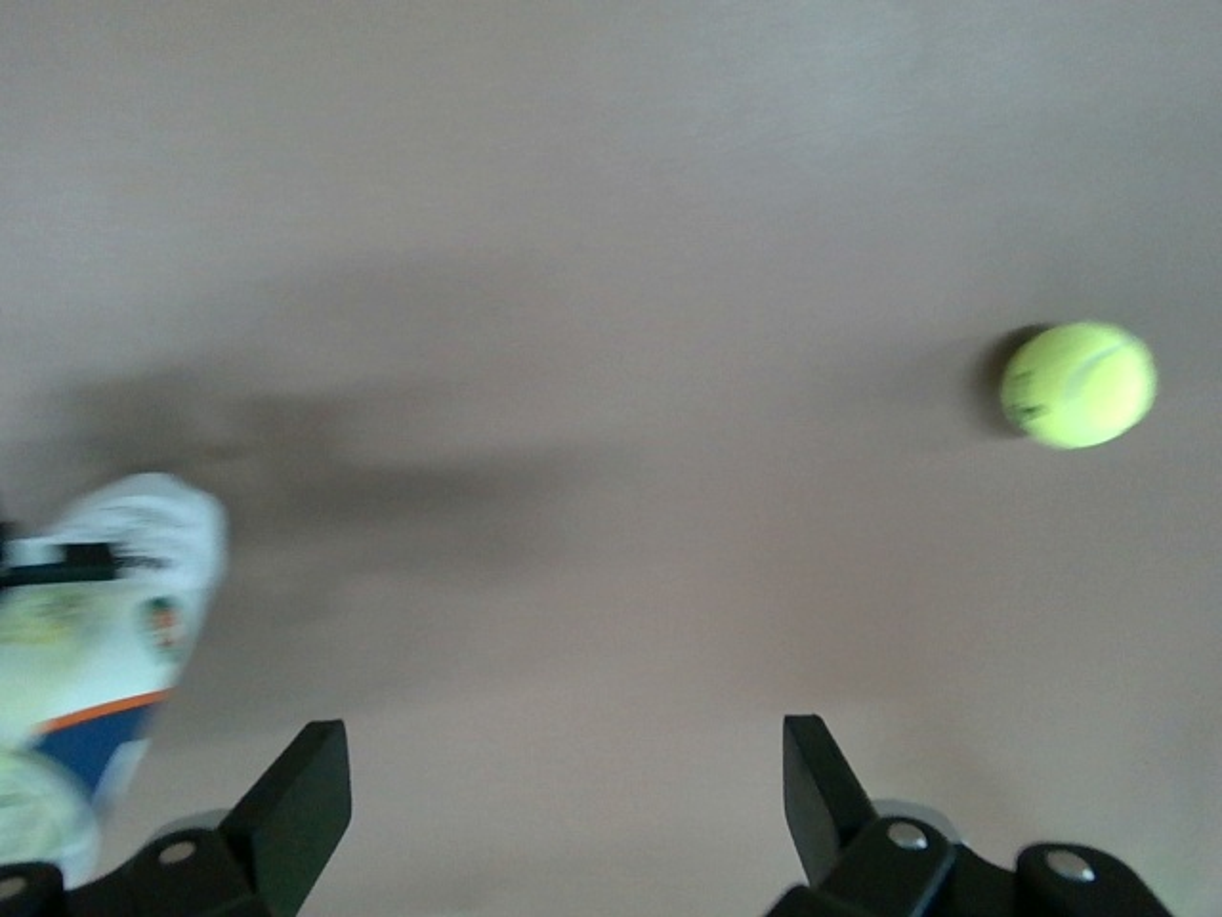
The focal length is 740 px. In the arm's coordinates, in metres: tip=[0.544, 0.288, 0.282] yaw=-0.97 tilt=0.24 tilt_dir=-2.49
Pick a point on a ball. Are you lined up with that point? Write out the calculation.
Ball: pixel (1081, 386)
Going straight down, the gripper lands at: (584, 394)
Error right in the picture ≈ 0.263 m
Error up in the picture ≈ 0.012 m
Picture right, in the arm's axes = (cos(yaw), sin(yaw)) = (cos(-0.97), sin(-0.97)) = (0.565, -0.825)
Picture up, in the arm's axes = (-sin(yaw), cos(yaw)) = (0.825, 0.565)
Move = error right * picture right + error up * picture up = 0.263 * (0.565, -0.825) + 0.012 * (0.825, 0.565) = (0.158, -0.210) m
Goal = tip + move = (0.544, 0.288) + (0.158, -0.210) = (0.702, 0.078) m
Distance to move = sqrt(0.158^2 + (-0.210)^2) = 0.263 m
Lined up (within 0.02 m)? 0.263 >= 0.02, so no
